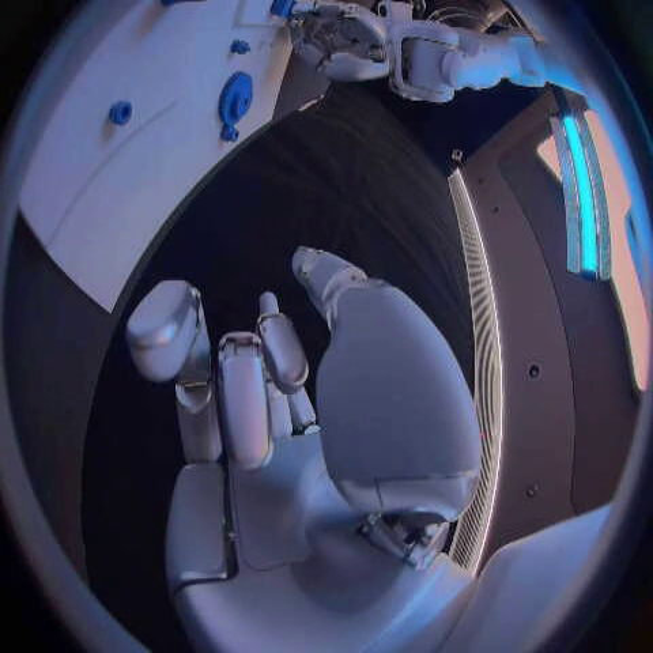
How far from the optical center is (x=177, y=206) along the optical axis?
0.172 meters

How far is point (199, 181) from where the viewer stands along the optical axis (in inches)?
7.52

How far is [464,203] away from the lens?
190.6 centimetres

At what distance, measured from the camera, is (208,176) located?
0.206 m

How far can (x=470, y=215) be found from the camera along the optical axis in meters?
1.811

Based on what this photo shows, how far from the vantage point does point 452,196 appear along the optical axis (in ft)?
6.899

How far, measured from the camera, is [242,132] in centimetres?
22.0

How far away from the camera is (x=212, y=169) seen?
20.6 centimetres
